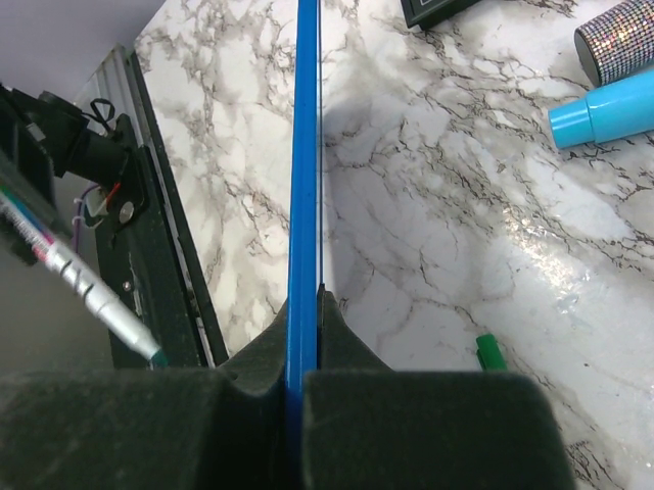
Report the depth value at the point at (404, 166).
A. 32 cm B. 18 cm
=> A
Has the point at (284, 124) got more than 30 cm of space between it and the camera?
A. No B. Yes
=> B
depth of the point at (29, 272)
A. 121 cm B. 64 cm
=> B
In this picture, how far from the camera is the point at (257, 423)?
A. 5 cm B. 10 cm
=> A
